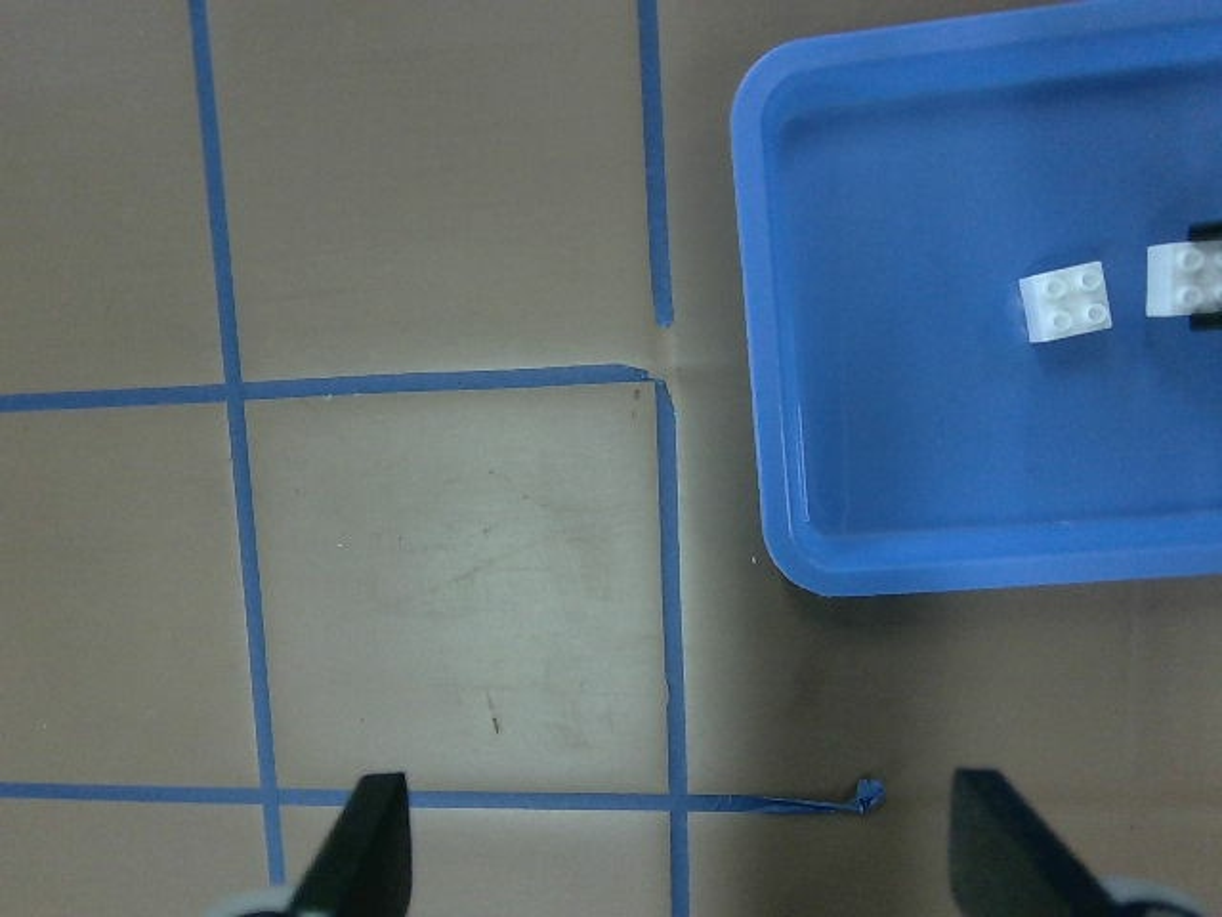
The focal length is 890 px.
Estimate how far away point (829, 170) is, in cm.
44.5
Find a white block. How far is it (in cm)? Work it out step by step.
Pixel: (1062, 300)
Edges: (1059, 270), (1072, 336)
Size in pixels = √((1072 − 1059)² + (336 − 270)²) = 67 px
Physical size ≈ 3.2 cm
Distance from the camera = focal length × physical size ÷ size in pixels = 890 × 3.2 ÷ 67 = 42.5 cm
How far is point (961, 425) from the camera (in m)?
0.45
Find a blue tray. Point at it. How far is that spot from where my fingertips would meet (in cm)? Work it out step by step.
Where the fingertips would meet: at (684, 779), depth ≈ 16.0 cm
Blue tray: at (930, 163), depth ≈ 43.9 cm
Ahead = object depth − fingertip depth = 43.9 − 16.0 = 27.9 cm
Right of the fingertips ≈ 14.4 cm
Down from the fingertips ≈ -20.6 cm
Distance = √(ahead² + right² + down²) = √(27.9² + 14.4² + (-20.6)²) = 37.6 cm
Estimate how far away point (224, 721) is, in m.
0.52
